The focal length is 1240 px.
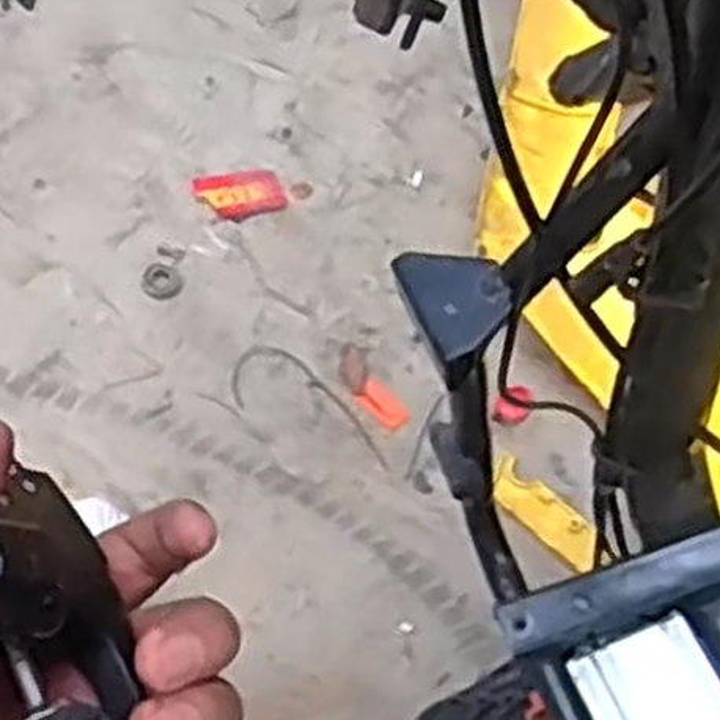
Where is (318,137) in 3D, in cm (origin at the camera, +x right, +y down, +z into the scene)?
(-4.3, -22.2, 124.6)

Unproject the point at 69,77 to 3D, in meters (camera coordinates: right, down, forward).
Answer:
(-0.293, -0.285, 1.232)

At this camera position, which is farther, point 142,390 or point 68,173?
point 68,173

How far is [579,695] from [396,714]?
0.295 meters

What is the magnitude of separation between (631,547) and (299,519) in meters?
0.360

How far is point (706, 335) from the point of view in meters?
0.584

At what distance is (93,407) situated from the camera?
1036 millimetres

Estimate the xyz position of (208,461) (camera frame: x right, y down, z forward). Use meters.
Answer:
(-0.126, 0.084, 1.022)

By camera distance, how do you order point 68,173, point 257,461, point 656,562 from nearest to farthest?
point 656,562 → point 257,461 → point 68,173

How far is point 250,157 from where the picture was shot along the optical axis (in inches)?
47.42

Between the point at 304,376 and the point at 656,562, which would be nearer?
the point at 656,562

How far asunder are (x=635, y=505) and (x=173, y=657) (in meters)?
0.447

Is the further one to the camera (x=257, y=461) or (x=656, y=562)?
(x=257, y=461)

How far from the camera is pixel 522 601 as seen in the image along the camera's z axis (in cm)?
68.4

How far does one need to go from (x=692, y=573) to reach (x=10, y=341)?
610 mm

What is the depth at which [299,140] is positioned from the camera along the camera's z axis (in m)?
1.235

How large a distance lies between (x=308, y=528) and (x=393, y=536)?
0.232ft

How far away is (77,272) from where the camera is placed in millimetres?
1097

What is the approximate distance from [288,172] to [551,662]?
0.655m

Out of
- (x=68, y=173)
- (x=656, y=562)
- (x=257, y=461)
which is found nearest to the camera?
(x=656, y=562)

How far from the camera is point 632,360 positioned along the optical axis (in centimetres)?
58.2

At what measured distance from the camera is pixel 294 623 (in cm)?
95.3

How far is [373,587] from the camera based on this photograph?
98.4cm
